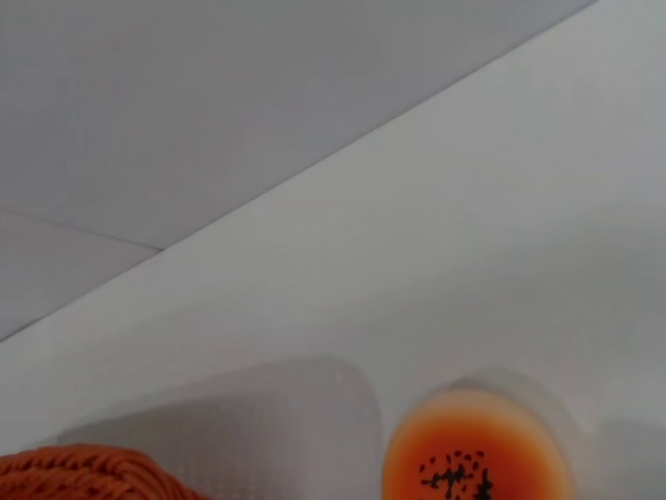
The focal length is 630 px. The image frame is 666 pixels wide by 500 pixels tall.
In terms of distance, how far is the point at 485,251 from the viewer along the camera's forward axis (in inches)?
11.91

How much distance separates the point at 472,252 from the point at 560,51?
10.6 cm

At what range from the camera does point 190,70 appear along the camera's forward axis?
26.8 centimetres

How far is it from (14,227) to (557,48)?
0.300 metres

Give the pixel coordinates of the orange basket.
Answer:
[84,474]

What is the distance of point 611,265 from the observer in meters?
0.270

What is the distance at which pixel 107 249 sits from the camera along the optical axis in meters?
0.400

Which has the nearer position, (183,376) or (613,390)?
(613,390)

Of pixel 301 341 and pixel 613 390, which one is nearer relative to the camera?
pixel 613 390

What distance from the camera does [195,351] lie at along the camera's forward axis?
39.0cm

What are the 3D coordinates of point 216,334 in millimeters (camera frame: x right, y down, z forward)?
(-75, 51, 383)

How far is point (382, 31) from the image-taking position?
274 millimetres

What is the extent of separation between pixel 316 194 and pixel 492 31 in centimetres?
13.0

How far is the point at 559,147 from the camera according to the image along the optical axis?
29.6cm

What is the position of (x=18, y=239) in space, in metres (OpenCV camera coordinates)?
(-0.183, -0.007, 0.362)

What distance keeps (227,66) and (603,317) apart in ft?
0.627

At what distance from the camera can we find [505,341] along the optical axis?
0.935 feet

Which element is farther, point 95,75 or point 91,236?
point 91,236
